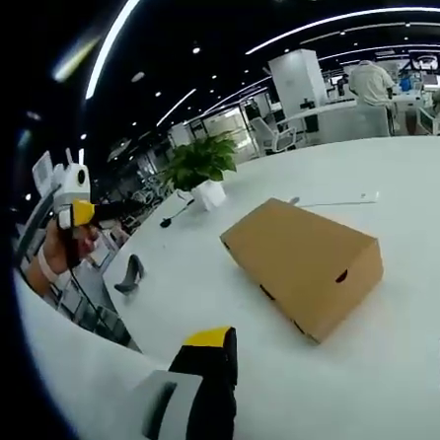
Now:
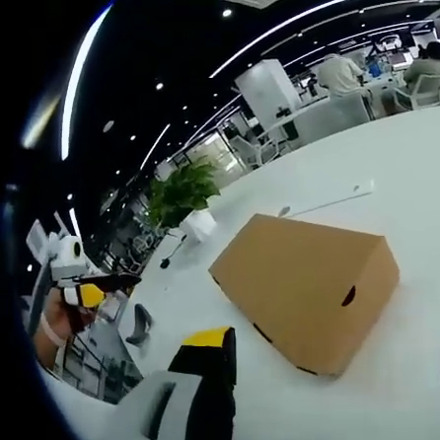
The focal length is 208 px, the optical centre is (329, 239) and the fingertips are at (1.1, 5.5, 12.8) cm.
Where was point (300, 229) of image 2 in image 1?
[308, 218]
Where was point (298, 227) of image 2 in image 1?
[307, 217]
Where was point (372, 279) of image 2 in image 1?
[362, 269]
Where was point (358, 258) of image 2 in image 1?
[353, 251]
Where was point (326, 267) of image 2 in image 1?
[327, 252]
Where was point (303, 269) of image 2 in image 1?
[308, 250]
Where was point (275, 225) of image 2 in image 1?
[288, 211]
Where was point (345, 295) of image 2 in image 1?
[338, 274]
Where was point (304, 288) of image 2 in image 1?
[307, 264]
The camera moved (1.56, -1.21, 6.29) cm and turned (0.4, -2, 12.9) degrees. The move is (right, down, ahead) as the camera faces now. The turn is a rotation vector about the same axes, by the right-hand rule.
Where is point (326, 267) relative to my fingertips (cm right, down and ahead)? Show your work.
Match in image 1: (327, 252)
Lens distortion: too large to triangulate
Depth ≈ 22.3 cm
Right of the camera = (x - centre x) × depth / focal length = (326 - 329) × 22.3 / 208 = -0.3 cm
Down from the camera = (y - centre y) × depth / focal length = (267 - 239) × 22.3 / 208 = 3.0 cm
From the fingertips = (right, down, depth) - fingertips = (-0.3, 3.0, 22.3) - (1.1, 5.5, 12.8) = (-1.4, -2.5, 9.5) cm
If I closed now, would that point be between the fingertips? no
